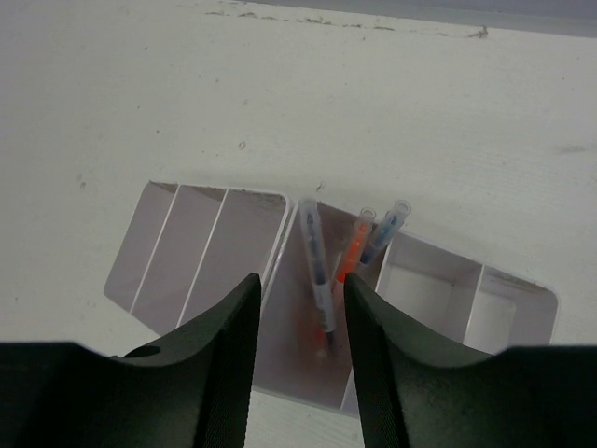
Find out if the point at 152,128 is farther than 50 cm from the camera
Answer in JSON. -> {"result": false}
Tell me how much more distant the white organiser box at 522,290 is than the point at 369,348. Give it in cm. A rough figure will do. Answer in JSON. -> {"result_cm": 12}
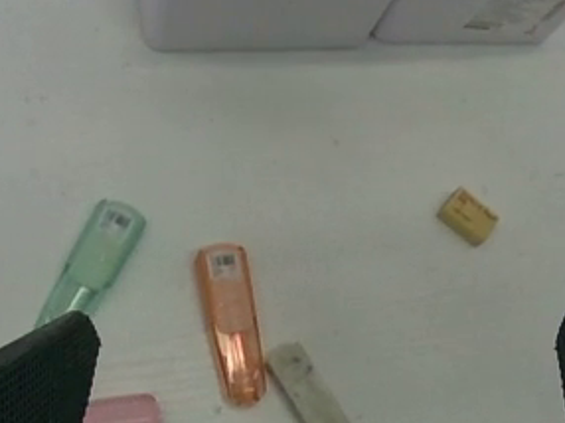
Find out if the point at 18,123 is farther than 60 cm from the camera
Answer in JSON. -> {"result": false}
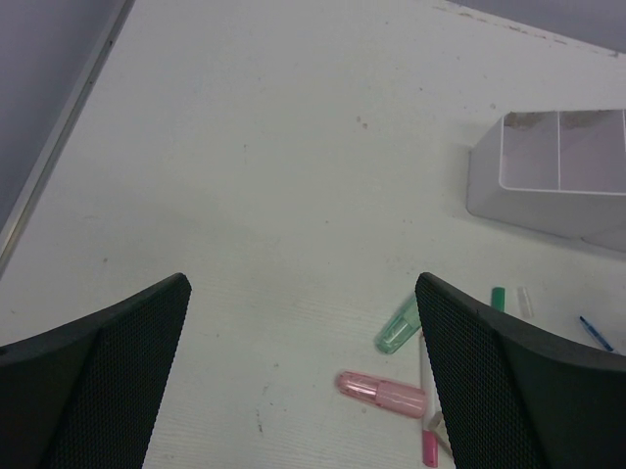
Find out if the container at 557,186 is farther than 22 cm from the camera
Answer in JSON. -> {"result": true}
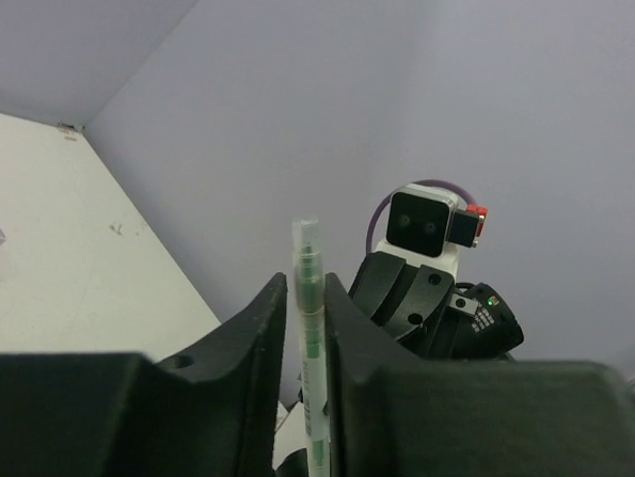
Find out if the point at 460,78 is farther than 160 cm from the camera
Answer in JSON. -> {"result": false}
